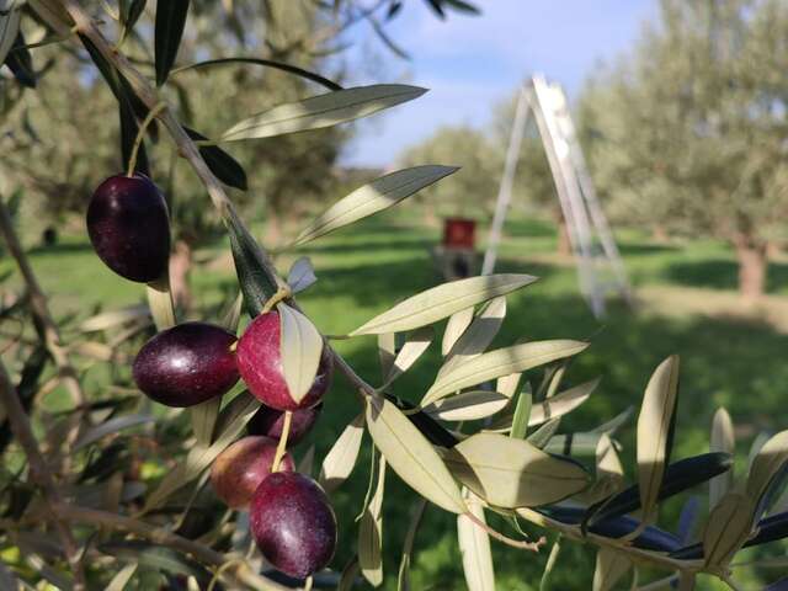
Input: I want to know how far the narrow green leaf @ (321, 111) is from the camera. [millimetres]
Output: approx. 248 mm
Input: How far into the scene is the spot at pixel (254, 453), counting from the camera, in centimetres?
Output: approx. 25.1 cm
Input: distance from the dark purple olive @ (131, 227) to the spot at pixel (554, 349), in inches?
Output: approx. 3.9 in
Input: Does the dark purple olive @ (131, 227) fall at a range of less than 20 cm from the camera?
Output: nope
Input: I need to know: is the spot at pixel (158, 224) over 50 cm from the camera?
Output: nope
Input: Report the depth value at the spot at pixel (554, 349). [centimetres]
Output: approx. 24.3 cm
